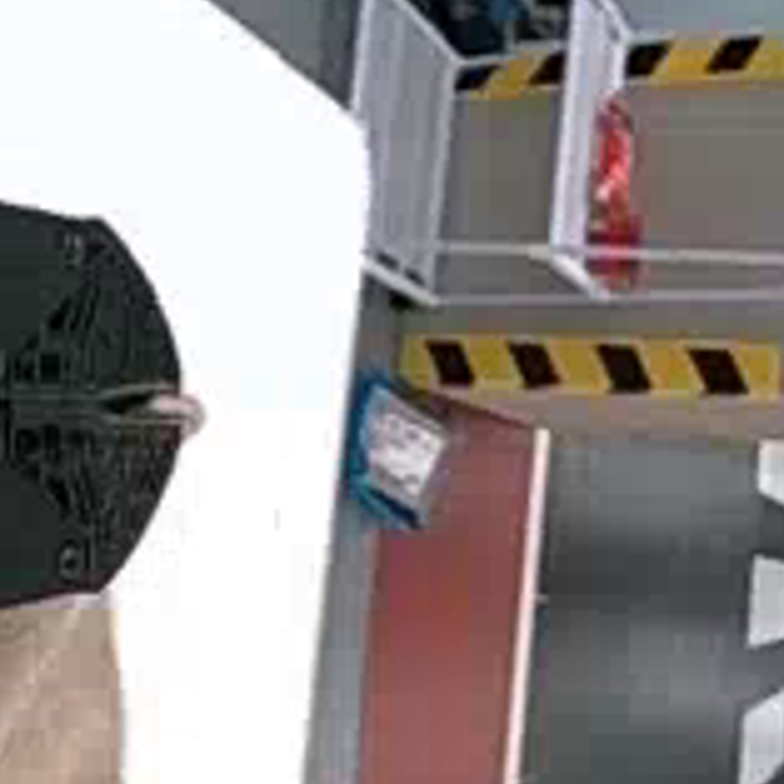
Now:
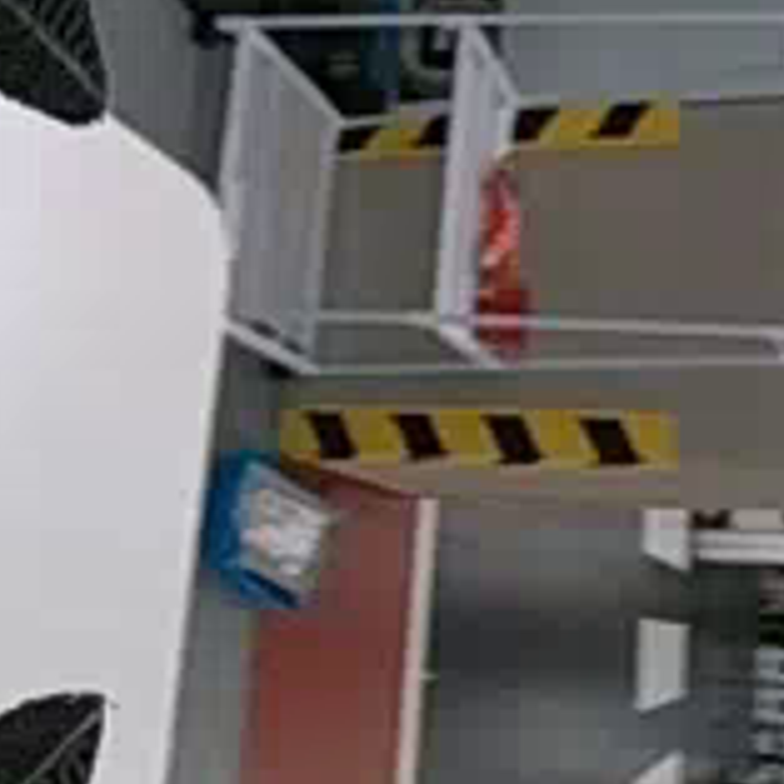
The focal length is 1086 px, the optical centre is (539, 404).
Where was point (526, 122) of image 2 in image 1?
[640, 58]
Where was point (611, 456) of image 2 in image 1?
[720, 386]
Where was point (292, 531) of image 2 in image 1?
[413, 453]
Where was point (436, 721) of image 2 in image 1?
[547, 645]
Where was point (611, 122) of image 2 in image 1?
[724, 57]
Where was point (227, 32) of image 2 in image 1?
out of view
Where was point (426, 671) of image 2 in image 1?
[538, 596]
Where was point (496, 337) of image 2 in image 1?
[607, 267]
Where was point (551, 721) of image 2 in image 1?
[661, 651]
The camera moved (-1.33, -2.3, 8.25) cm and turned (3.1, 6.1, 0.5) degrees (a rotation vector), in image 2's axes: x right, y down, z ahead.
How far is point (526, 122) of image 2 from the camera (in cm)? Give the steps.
In image 1: (640, 58)
Lens distortion: small
Corrected for the turn = (640, 58) rotated by (-3.1, -6.1, -0.5) degrees = (521, 123)
Shift in x = 521 - 526 = -5 px, too small to triangulate
Estimated depth ~ 217.2 cm
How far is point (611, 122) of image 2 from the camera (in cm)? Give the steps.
In image 1: (724, 57)
Lens distortion: small
Corrected for the turn = (724, 57) rotated by (-3.1, -6.1, -0.5) degrees = (602, 123)
Shift in x = 602 - 611 = -9 px, too small to triangulate
Estimated depth ~ 213.0 cm
